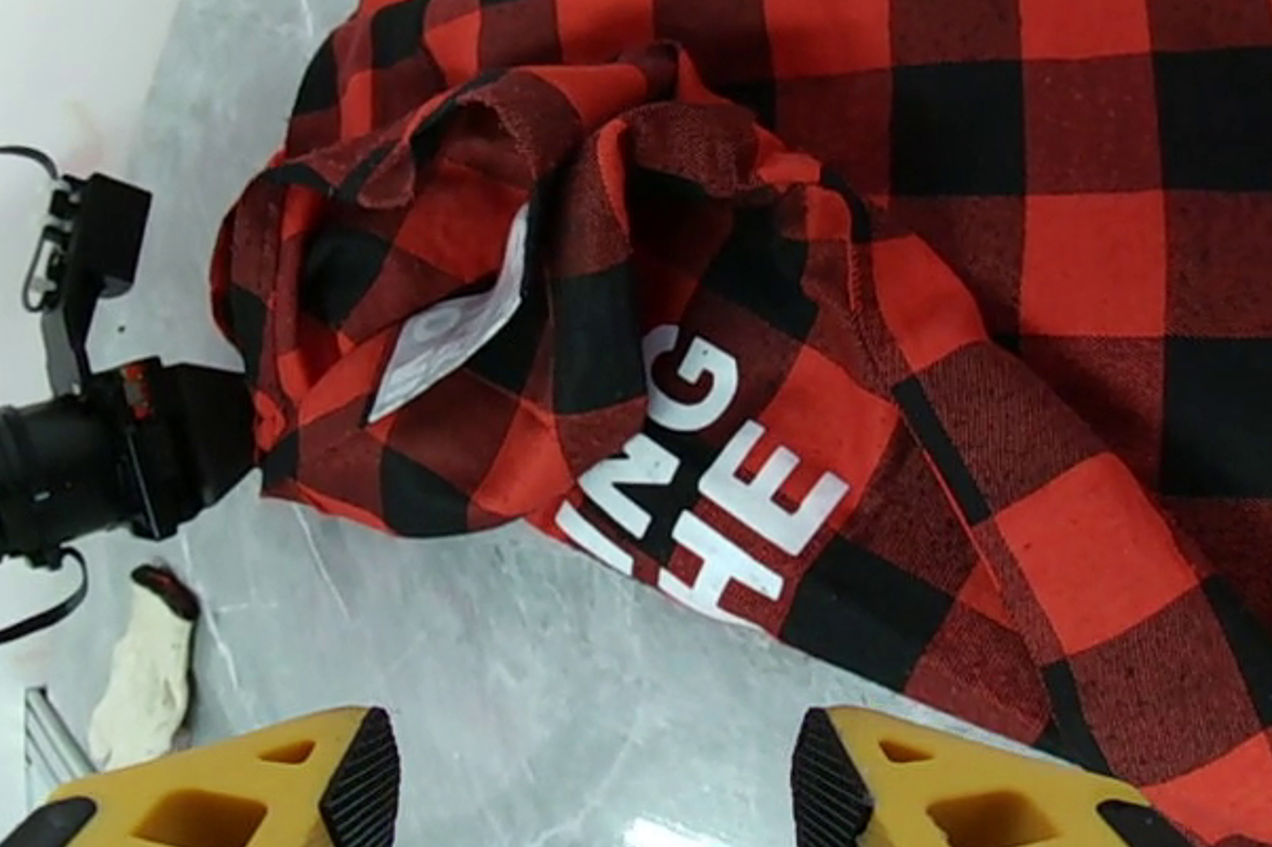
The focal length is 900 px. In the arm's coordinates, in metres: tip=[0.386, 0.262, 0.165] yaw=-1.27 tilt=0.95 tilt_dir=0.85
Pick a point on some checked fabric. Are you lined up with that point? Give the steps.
Checked fabric: at (926, 77)
Going straight down, the gripper lands at: (936, 633)
Error right in the image ≈ 0.012 m
Error up in the image ≈ 0.152 m
Image right, in the arm's axes = (cos(yaw), sin(yaw)) = (cos(-1.27), sin(-1.27)) = (0.296, -0.955)
Image up, in the arm's axes = (-sin(yaw), cos(yaw)) = (0.955, 0.296)
Move = error right * image right + error up * image up = 0.012 * (0.296, -0.955) + 0.152 * (0.955, 0.296) = (0.149, 0.034) m
Target = tip + move = (0.386, 0.262) + (0.149, 0.034) = (0.535, 0.296) m
Length of the move = sqrt(0.149^2 + 0.034^2) = 0.153 m
Lined up (within 0.02 m)? 0.153 >= 0.02, so no
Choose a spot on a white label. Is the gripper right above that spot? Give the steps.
White label: at (446, 334)
Going straight down, the gripper lands at: (936, 633)
Error right in the image ≈ -0.125 m
Error up in the image ≈ 0.089 m
Image right, in the arm's axes = (cos(yaw), sin(yaw)) = (cos(-1.27), sin(-1.27)) = (0.296, -0.955)
Image up, in the arm's axes = (-sin(yaw), cos(yaw)) = (0.955, 0.296)
Move = error right * image right + error up * image up = -0.125 * (0.296, -0.955) + 0.089 * (0.955, 0.296) = (0.048, 0.146) m
Target = tip + move = (0.386, 0.262) + (0.048, 0.146) = (0.434, 0.408) m
Length of the move = sqrt(0.048^2 + 0.146^2) = 0.154 m
Lined up (within 0.02 m)? 0.154 >= 0.02, so no
